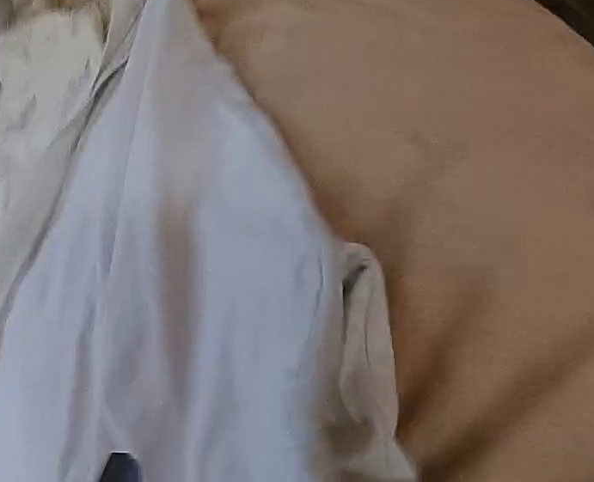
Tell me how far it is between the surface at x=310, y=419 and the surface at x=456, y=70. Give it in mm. 106
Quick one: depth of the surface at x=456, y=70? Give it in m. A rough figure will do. 0.15
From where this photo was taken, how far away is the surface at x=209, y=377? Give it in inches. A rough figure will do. 6
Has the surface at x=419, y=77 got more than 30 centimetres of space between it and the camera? No.
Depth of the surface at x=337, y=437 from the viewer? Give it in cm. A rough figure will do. 10
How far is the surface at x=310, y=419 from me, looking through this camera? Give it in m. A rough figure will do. 0.10
